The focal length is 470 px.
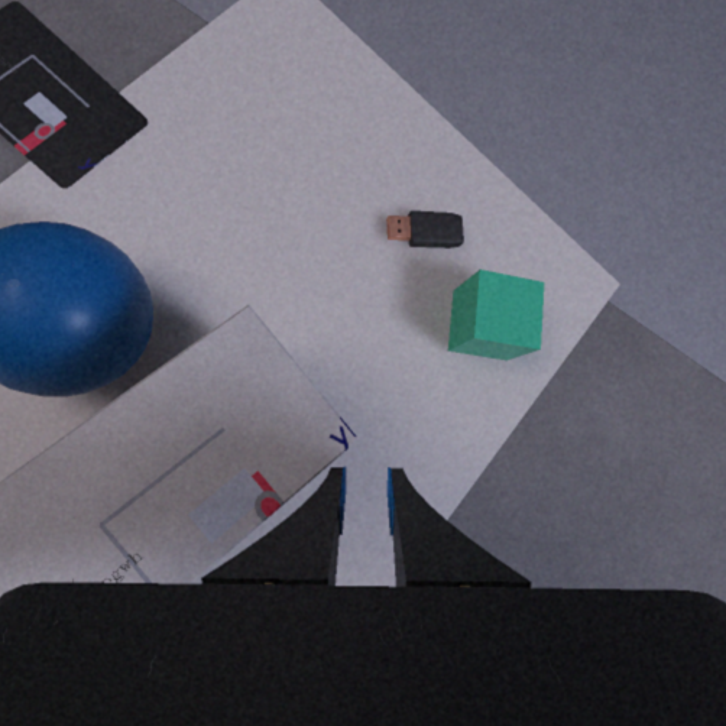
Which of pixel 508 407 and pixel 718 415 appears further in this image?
pixel 718 415

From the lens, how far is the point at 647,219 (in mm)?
1266

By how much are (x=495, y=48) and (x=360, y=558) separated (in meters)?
1.435

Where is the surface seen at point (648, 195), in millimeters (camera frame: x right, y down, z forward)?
(781, -456, 1278)

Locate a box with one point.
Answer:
[159, 473]

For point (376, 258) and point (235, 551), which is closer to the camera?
point (235, 551)

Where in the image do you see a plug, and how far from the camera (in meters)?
(427, 229), 0.248 meters

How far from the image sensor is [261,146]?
24.6 centimetres

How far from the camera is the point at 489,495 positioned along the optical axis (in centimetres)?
24.4

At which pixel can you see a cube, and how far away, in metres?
(496, 315), 0.220 metres

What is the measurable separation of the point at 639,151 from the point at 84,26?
4.768ft

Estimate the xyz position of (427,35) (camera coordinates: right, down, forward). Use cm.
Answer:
(16.7, -84.7, 122.0)

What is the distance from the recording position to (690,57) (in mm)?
1386

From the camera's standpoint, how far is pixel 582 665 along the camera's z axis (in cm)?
6.5

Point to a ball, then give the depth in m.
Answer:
[54,308], 0.156 m

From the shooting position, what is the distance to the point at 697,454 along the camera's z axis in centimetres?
27.1

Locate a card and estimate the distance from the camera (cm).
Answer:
(44, 96), 22.8 cm

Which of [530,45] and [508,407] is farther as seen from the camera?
[530,45]

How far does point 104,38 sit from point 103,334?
0.580 ft

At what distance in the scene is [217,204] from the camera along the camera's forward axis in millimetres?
237

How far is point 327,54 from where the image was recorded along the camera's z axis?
10.31 inches

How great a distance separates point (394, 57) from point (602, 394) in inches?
47.96
